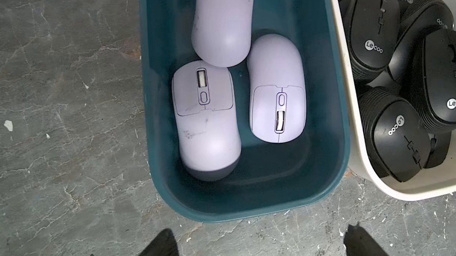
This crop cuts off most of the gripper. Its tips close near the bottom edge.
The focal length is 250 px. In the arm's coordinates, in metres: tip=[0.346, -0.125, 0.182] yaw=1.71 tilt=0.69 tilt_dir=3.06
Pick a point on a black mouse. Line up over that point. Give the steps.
Black mouse: at (369, 18)
Spot straight below the gripper: (236, 197)
Gap right in the image ≈ 0.126 m
Gap up in the image ≈ 0.157 m
Image right, in the arm's axes = (cos(yaw), sin(yaw)) = (cos(1.71), sin(1.71)) = (-0.139, 0.990)
Image up, in the arm's axes = (-sin(yaw), cos(yaw)) = (-0.990, -0.139)
Move = gap right × image right + gap up × image up = 0.126 × (-0.139, 0.990) + 0.157 × (-0.990, -0.139) = (-0.173, 0.103) m
Target = tip + move = (0.346, -0.125) + (-0.173, 0.103) = (0.173, -0.022) m
Length of the move = √((-0.173)² + 0.103²) = 0.201 m
Already lined up (within 0.02 m)? 0.201 ≥ 0.02, so no
